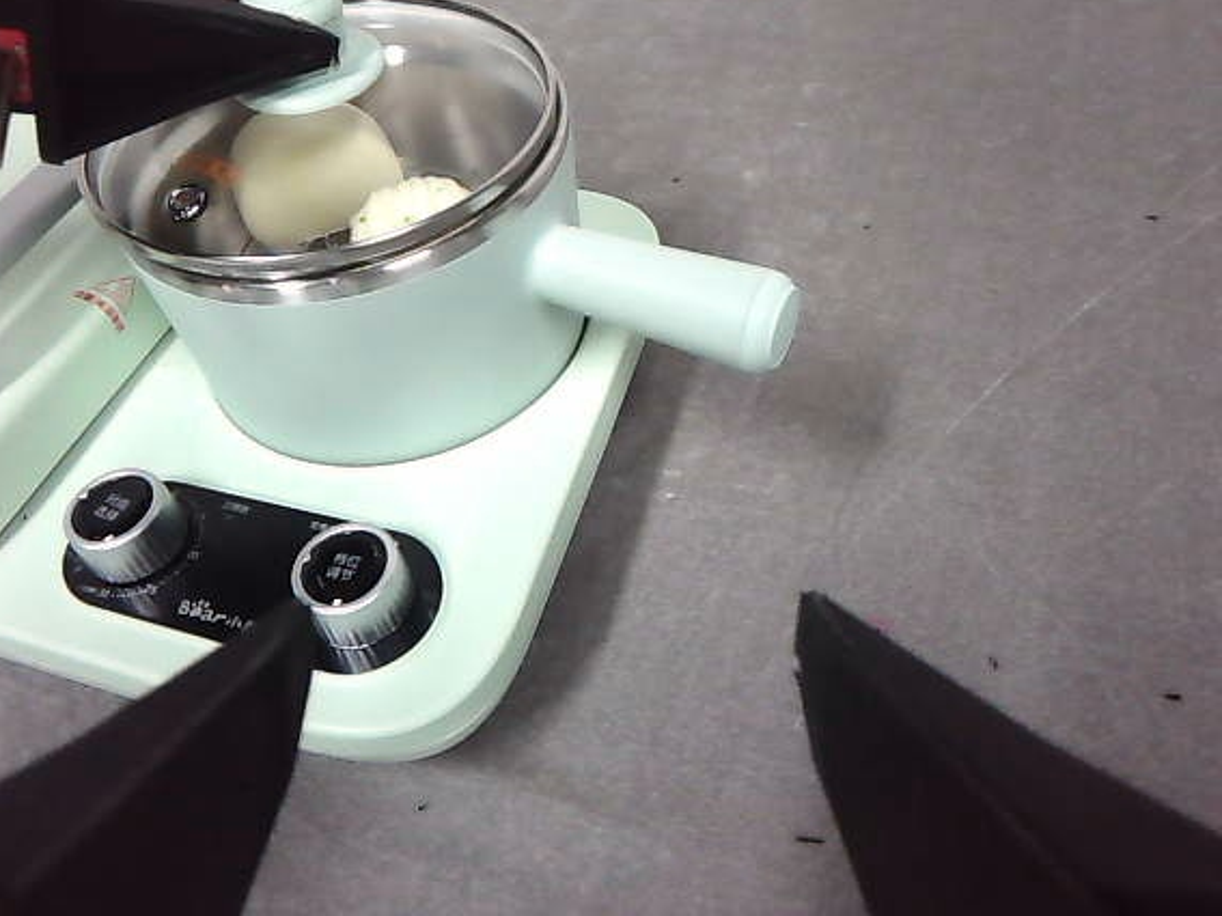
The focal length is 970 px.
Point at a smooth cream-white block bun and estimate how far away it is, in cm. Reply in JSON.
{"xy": [309, 171], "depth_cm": 35.8}
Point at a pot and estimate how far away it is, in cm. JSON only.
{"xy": [391, 345], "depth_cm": 29.9}
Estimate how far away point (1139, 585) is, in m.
0.33
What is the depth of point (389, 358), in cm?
30.2
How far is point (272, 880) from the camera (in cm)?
30.4
